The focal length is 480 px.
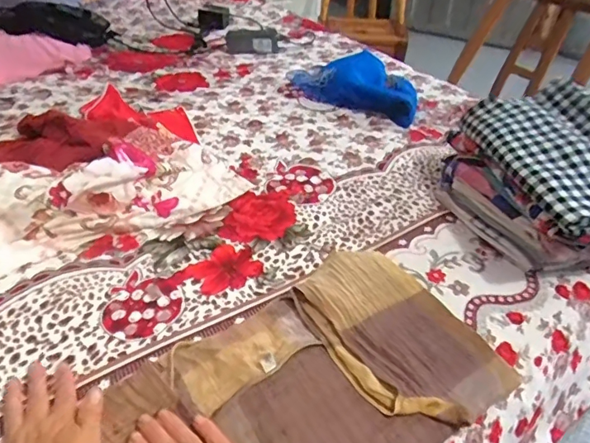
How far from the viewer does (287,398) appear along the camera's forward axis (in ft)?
1.457

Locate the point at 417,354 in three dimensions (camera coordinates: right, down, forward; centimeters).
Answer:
(12.2, 13.3, 47.9)

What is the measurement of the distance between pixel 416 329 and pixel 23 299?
43.2cm

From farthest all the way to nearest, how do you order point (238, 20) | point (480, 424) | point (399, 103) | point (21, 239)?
point (238, 20), point (399, 103), point (21, 239), point (480, 424)

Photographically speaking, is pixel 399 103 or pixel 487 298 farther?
pixel 399 103

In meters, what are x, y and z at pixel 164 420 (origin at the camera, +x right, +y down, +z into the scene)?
(-0.116, 0.176, 0.425)

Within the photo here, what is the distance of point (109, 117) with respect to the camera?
0.832 metres

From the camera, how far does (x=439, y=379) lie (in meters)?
0.462

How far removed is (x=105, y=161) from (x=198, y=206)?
13.7 centimetres

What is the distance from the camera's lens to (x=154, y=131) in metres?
0.808

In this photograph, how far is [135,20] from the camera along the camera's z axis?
130.1 centimetres

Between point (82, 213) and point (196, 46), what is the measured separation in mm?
702

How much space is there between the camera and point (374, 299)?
21.08 inches

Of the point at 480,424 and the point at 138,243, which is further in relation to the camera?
the point at 138,243

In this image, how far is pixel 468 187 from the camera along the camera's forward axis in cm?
66.3

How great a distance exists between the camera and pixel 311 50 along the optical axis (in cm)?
116.3

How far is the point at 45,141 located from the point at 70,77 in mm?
319

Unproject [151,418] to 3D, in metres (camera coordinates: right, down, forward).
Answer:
(-0.127, 0.175, 0.427)

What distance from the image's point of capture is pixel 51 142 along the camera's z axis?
2.446 feet

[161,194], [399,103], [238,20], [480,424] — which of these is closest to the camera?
[480,424]

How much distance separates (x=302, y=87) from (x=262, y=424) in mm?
736

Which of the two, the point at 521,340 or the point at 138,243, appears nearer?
the point at 521,340

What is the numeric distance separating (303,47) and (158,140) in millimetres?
538
